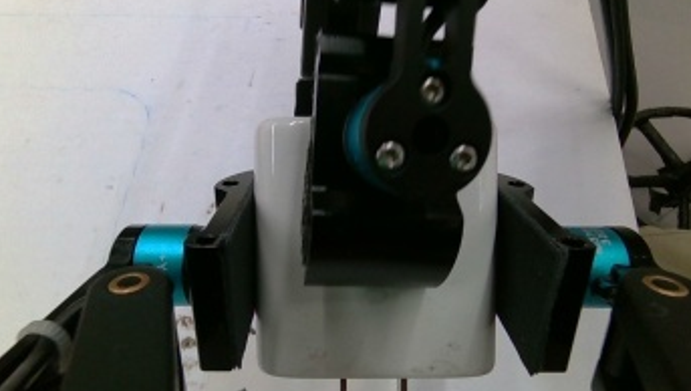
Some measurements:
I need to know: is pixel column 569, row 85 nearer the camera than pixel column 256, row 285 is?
no
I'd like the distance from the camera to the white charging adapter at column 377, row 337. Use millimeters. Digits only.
83
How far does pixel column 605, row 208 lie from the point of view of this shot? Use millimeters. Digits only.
255
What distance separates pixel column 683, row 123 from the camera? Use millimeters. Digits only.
1051
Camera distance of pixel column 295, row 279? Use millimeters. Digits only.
83
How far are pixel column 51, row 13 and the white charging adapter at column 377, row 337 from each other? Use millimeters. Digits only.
385
